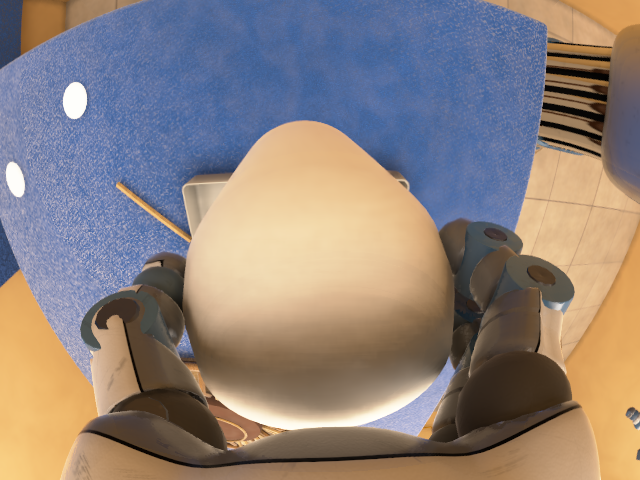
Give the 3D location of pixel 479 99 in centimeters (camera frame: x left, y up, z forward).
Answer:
(-25.5, 22.4, 38.8)

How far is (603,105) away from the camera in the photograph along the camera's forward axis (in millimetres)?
349

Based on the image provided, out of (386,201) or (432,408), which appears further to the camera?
(432,408)

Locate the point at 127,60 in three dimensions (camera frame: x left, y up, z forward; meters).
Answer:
(0.315, 0.294, 0.349)

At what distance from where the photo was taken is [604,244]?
53.31 inches

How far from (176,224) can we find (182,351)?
1.217ft

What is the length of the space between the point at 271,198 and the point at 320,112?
14.62 inches

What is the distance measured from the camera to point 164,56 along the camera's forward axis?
354 millimetres

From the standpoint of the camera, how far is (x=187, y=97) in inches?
15.33

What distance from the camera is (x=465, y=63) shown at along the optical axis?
36.2 cm

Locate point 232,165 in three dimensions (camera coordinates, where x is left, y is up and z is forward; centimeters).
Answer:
(13.9, 11.8, 44.6)

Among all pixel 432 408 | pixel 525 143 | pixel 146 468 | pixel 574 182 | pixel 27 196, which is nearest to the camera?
pixel 146 468

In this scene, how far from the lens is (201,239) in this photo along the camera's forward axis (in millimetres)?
89

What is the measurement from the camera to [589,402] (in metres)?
1.518

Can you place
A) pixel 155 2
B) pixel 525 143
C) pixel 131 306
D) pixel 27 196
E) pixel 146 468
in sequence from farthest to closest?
pixel 27 196
pixel 525 143
pixel 155 2
pixel 131 306
pixel 146 468

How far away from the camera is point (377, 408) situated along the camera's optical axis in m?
0.089

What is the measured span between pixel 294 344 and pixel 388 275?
0.028 meters

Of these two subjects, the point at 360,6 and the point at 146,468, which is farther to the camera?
the point at 360,6

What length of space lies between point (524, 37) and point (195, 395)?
1.937ft

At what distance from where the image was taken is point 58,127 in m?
0.389

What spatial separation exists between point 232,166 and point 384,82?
26.7 centimetres

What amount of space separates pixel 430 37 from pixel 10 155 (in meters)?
0.901

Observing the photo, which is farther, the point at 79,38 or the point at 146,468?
the point at 79,38
